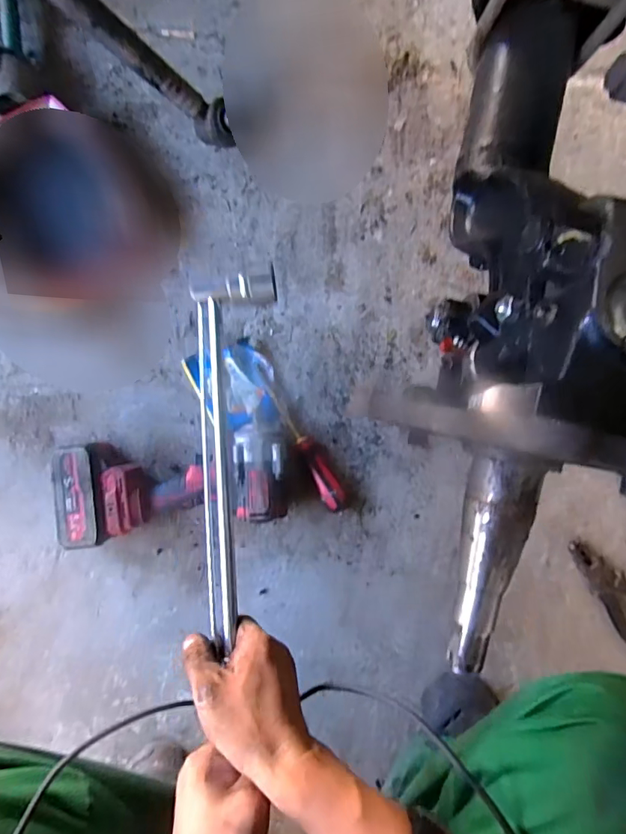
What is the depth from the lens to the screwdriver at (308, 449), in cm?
60.2
